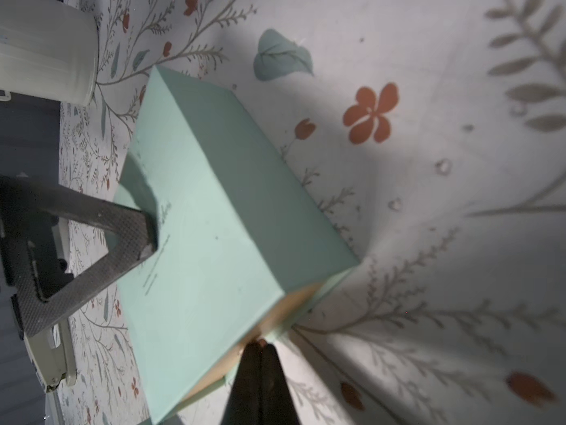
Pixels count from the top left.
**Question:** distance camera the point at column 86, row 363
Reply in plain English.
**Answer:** Looking through the camera, the point at column 86, row 363 is about 31 cm away.

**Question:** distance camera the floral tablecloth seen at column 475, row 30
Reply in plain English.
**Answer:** Looking through the camera, the floral tablecloth seen at column 475, row 30 is about 7 cm away.

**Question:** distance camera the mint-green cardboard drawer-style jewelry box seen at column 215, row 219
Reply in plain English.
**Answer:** Looking through the camera, the mint-green cardboard drawer-style jewelry box seen at column 215, row 219 is about 7 cm away.

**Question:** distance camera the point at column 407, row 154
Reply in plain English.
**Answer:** Looking through the camera, the point at column 407, row 154 is about 8 cm away.

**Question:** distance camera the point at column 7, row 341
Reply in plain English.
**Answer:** Looking through the camera, the point at column 7, row 341 is about 49 cm away.

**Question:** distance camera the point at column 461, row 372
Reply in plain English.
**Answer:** Looking through the camera, the point at column 461, row 372 is about 7 cm away.

